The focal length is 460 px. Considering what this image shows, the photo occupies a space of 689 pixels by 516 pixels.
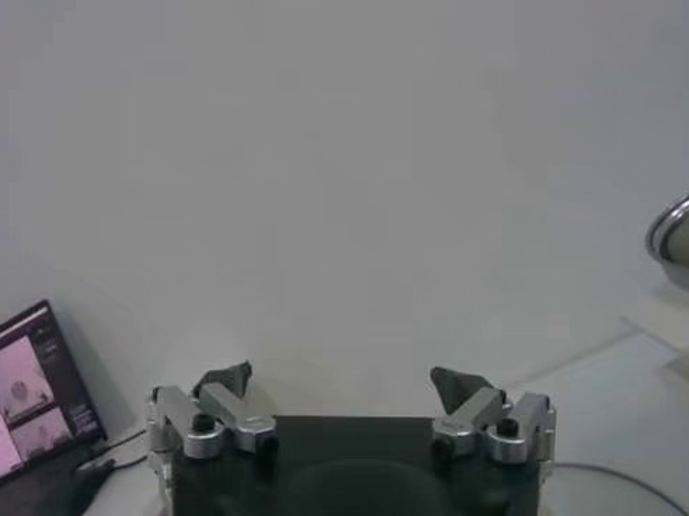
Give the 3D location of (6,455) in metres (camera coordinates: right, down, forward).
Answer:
(-0.592, 0.345, 0.773)

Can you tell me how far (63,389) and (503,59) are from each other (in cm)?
84.1

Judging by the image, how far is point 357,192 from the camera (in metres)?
0.678

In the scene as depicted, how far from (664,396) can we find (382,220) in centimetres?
40.3

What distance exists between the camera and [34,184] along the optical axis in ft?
2.385

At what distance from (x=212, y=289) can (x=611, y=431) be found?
569 mm

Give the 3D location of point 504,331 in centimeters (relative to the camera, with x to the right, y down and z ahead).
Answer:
(23.7, 10.9, 69.5)

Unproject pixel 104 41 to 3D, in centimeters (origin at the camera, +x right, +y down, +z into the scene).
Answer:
(-35.9, -32.4, 67.0)

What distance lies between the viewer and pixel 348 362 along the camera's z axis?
2.392ft

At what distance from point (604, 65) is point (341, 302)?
478mm

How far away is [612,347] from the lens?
66.8 cm

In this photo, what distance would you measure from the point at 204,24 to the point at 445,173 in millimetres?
406

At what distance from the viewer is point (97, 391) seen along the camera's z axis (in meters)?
0.786

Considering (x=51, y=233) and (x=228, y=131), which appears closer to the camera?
(x=228, y=131)

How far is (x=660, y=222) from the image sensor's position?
0.411 meters

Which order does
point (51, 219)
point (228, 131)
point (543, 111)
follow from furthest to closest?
point (51, 219) → point (228, 131) → point (543, 111)

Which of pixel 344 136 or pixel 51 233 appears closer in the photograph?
pixel 344 136

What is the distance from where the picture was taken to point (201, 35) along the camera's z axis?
65.6cm

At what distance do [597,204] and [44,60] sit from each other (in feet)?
2.764

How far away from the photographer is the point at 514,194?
0.656m

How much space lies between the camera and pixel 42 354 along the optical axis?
2.426 ft

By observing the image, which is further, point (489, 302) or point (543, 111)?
point (489, 302)

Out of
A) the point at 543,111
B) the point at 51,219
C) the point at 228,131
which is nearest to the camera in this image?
the point at 543,111
